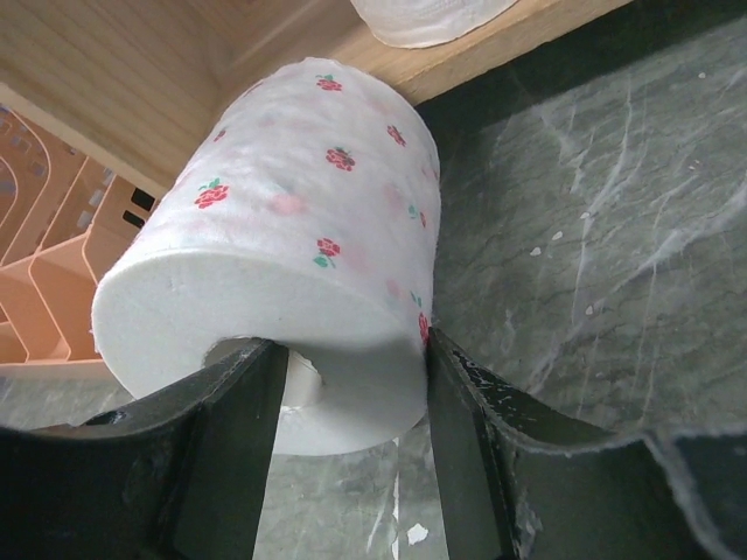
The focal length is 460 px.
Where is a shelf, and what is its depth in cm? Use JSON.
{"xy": [117, 70], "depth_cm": 24.5}
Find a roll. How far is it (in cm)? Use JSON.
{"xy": [304, 222], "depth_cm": 11.7}
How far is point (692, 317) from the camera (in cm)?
14.9
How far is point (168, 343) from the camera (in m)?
0.132
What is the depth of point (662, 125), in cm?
18.6
